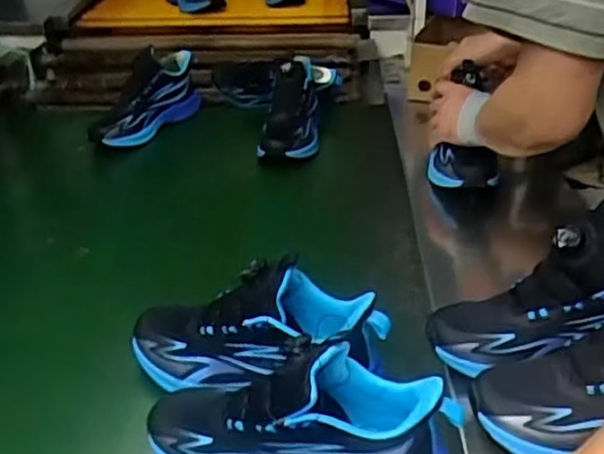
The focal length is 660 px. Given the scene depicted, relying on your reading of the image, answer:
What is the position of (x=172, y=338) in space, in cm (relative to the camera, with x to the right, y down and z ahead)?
(-12.7, 10.8, 65.4)

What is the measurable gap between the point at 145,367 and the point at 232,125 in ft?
2.116

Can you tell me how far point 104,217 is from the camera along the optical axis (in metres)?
1.176

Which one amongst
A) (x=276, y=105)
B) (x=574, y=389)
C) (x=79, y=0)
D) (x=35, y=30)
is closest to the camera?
(x=574, y=389)

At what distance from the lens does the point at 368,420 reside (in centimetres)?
57.6

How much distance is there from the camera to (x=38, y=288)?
3.732 feet

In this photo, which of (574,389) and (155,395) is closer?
(574,389)

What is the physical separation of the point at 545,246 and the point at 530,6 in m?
0.720

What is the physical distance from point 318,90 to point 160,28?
469 mm

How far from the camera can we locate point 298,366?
50.7 centimetres

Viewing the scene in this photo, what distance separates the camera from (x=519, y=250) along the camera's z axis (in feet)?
3.924

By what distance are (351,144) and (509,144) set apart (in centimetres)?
49.4

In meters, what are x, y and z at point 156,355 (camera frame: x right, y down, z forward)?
(-0.143, 0.125, 0.656)

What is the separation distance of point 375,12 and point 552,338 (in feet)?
2.985

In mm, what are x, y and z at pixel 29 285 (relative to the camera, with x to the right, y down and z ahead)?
(-464, 98, 1134)

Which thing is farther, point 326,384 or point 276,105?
point 276,105

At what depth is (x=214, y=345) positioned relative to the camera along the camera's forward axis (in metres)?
0.630

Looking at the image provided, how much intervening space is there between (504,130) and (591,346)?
0.778 ft

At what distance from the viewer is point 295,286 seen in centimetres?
64.0

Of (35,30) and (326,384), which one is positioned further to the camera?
(35,30)

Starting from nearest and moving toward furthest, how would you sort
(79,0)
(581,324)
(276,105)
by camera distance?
(581,324), (276,105), (79,0)

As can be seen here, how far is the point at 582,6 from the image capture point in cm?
55.0

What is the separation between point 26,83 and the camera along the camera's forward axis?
134.5 cm
